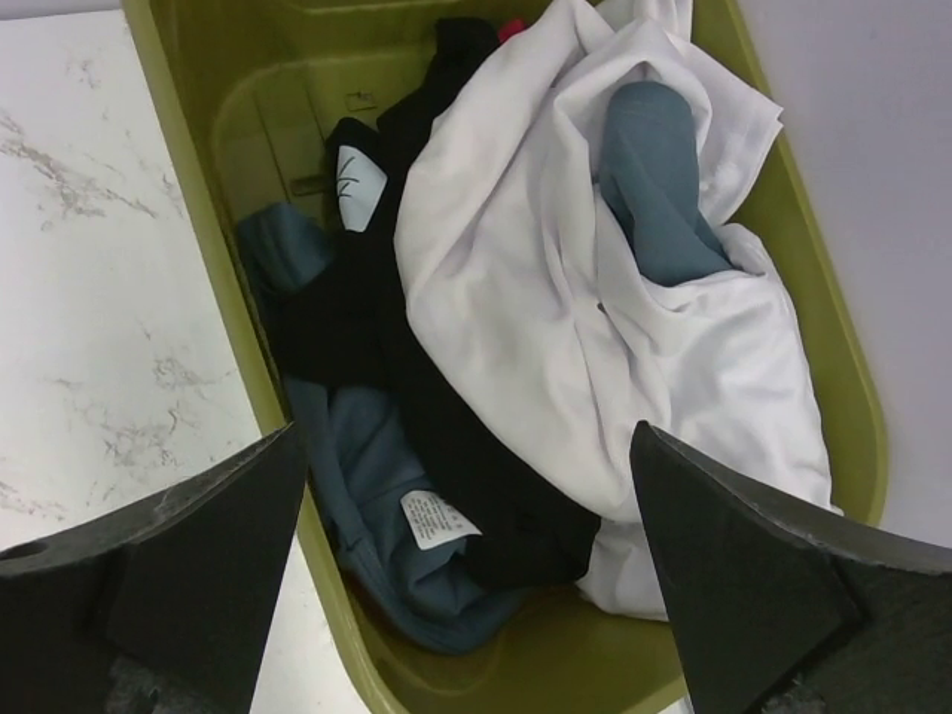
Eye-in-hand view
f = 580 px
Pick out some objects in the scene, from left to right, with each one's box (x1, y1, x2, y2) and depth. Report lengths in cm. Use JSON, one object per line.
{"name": "olive green plastic bin", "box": [125, 0, 887, 714], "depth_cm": 33.8}
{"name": "dark blue-gray cloth", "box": [237, 204, 525, 654], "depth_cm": 27.9}
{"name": "black cloth", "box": [271, 19, 599, 589], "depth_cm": 29.1}
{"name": "white cloth", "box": [396, 0, 830, 616], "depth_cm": 28.6}
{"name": "dark blue-gray cloth", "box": [598, 82, 732, 287], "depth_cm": 26.9}

